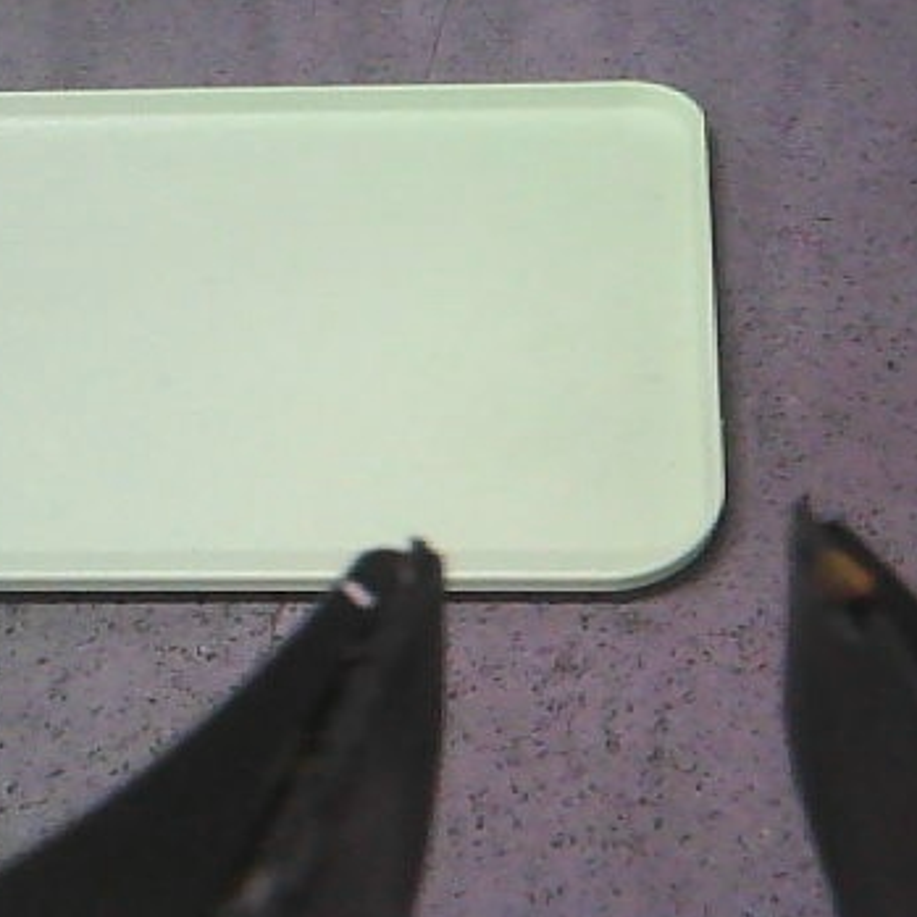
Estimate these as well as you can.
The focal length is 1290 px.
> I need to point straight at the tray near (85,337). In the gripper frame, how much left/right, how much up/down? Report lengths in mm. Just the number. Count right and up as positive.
-182, -110
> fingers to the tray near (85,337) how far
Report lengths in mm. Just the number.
388
